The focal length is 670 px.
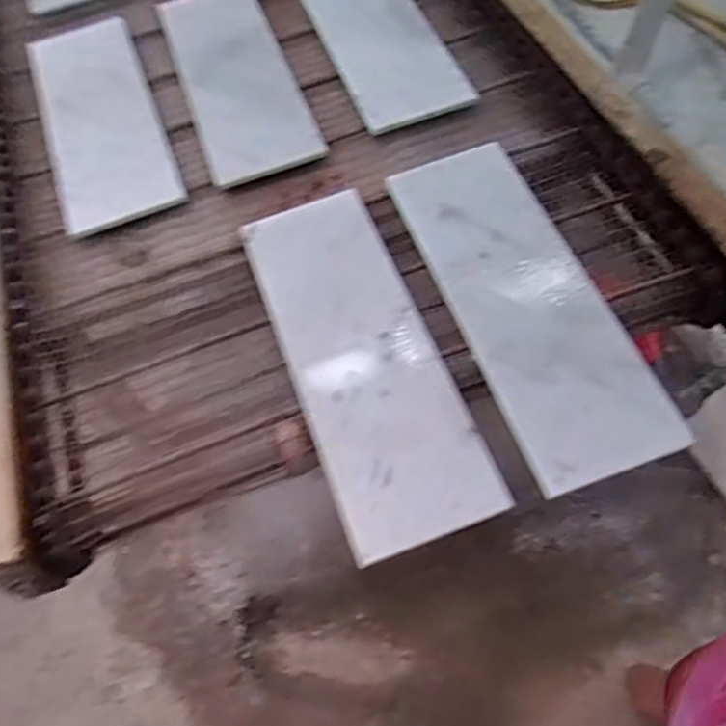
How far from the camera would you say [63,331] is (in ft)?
2.853

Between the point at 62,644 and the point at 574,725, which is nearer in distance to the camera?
the point at 574,725

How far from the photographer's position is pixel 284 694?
4.226ft

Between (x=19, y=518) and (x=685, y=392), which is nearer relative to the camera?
(x=19, y=518)

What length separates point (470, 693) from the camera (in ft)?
4.029

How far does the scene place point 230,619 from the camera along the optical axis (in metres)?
1.399

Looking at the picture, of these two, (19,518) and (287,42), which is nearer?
(19,518)

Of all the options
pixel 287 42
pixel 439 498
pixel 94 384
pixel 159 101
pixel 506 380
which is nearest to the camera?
pixel 439 498

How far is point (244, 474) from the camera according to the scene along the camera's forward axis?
739 mm

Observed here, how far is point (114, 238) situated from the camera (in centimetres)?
94.7

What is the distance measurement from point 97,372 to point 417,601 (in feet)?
2.603

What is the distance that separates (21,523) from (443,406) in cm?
45.6

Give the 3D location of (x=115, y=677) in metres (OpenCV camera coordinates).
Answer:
(-0.504, 0.640, 1.372)

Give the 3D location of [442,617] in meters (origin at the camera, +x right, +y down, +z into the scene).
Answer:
(0.154, 0.495, 1.301)

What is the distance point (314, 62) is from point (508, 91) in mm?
366

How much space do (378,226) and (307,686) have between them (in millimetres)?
892

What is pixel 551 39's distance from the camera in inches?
54.26

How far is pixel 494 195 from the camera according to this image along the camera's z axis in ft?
2.918

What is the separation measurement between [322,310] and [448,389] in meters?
0.196

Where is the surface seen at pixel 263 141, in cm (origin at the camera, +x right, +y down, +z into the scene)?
(-15.0, -33.5, 102.5)

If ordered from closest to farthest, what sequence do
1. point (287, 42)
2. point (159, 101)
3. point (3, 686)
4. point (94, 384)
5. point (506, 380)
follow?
point (506, 380) → point (94, 384) → point (159, 101) → point (287, 42) → point (3, 686)

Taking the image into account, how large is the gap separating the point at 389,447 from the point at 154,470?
26.9 cm

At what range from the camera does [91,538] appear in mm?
729
